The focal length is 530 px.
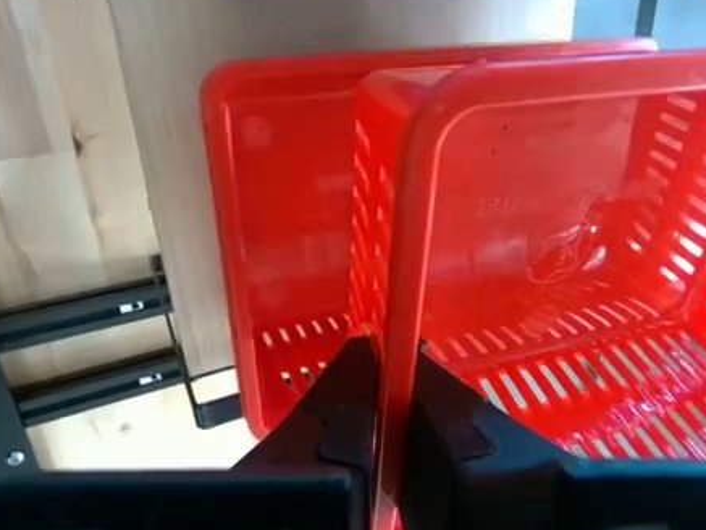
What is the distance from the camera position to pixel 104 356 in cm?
34.5

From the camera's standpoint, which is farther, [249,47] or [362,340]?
[249,47]

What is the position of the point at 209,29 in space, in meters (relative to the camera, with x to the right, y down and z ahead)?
(-0.050, -0.082, 0.179)

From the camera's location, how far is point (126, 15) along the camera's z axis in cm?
16.7

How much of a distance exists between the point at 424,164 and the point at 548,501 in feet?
0.14

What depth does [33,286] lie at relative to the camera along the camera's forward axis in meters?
0.32

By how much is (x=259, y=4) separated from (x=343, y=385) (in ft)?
0.50

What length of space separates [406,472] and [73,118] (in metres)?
0.30

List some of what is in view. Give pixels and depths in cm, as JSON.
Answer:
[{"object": "basket", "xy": [403, 301], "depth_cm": 7.7}]

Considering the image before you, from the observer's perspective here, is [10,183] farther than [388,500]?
Yes

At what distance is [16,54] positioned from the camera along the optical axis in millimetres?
273

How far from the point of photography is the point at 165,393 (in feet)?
1.22

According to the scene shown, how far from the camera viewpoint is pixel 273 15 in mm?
186

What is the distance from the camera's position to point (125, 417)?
0.37 m

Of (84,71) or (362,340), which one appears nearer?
(362,340)

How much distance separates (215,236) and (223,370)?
61 millimetres

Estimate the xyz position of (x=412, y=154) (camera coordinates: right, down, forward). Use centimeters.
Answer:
(0.8, -1.5, 7.1)

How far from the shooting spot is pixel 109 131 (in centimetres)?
30.8
